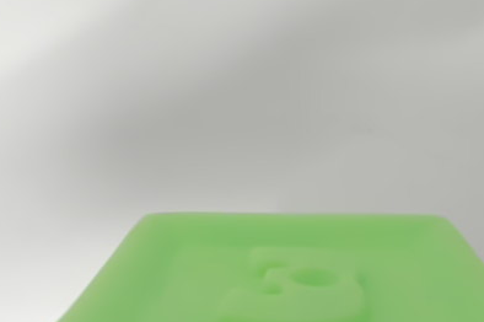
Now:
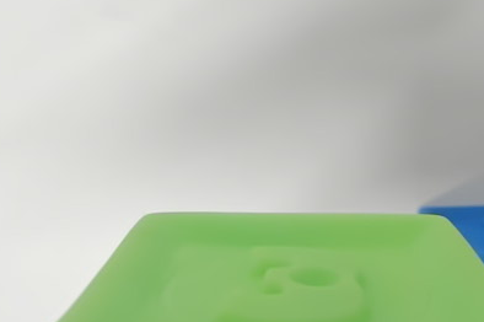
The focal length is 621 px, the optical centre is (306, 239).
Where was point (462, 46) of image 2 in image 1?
out of view
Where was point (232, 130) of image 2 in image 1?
out of view
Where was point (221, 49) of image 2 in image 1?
out of view
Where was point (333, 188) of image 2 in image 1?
out of view
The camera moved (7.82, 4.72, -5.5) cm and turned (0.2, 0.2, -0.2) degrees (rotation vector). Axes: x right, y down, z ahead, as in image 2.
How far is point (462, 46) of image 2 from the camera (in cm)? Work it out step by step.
In image 1: out of view, so can't triangulate
Depth: about 20.6 cm
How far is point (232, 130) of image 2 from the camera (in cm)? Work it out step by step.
In image 1: out of view, so can't triangulate
Depth: about 21.5 cm
